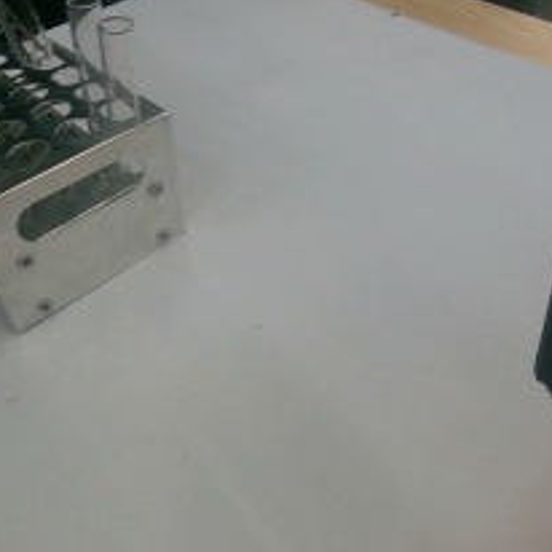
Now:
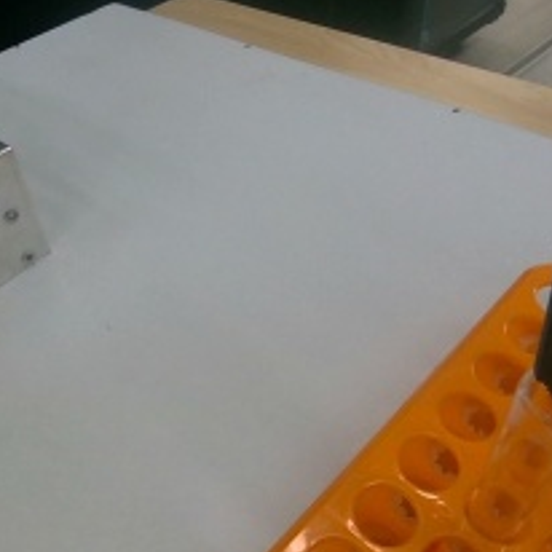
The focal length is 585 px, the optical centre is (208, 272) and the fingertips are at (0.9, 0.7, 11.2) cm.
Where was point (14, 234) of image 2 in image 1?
[155, 209]
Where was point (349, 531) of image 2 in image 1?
out of view
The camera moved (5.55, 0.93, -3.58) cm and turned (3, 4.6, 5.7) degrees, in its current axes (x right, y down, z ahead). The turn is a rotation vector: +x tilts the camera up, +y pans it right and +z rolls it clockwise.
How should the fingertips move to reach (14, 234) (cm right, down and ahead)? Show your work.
Match in image 1: (155, 209)
Lens distortion: small
Corrected for the turn = (155, 209) rotated by (-3, -4.6, -5.7) degrees = (103, 247)
Parallax in x = 103 − 14 = 89 px
Pixels from centre = 103 − 208 = -105 px
Depth = (focal length × move right − pixels from centre × move ahead) / parallax = (585 × 5.55 − (-105) × (-3.58)) / 89 = (3246.75 − 375.9) / 89 = 2870.85 / 89 = 32.3 cm
Right of the camera = (x − centre x) × depth / focal length = (14 − 208) × 32.3 / 585 = -10.7 cm
Down from the camera = (y − centre y) × depth / focal length = (234 − 272) × 32.3 / 585 = -2.1 cm
Offset = (right, down, depth) − fingertips = (-10.7, -2.1, 32.3) − (0.9, 0.7, 11.2) = (-11.6, -2.8, 21.1) cm
Would the fingertips close on that exact spot? no
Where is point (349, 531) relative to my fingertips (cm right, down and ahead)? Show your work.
Match in image 1: out of view, so can't triangulate
Estimated depth ≈ 16.7 cm
Right of the camera = (x − centre x) × depth / focal length = (349 − 208) × 16.7 / 585 = 4.0 cm
Down from the camera = (y − centre y) × depth / focal length = (531 − 272) × 16.7 / 585 = 7.4 cm
Offset = (right, down, depth) − fingertips = (4.0, 7.4, 16.7) − (0.9, 0.7, 11.2) = (3.1, 6.7, 5.5) cm
Would the fingertips close on that exact spot? no
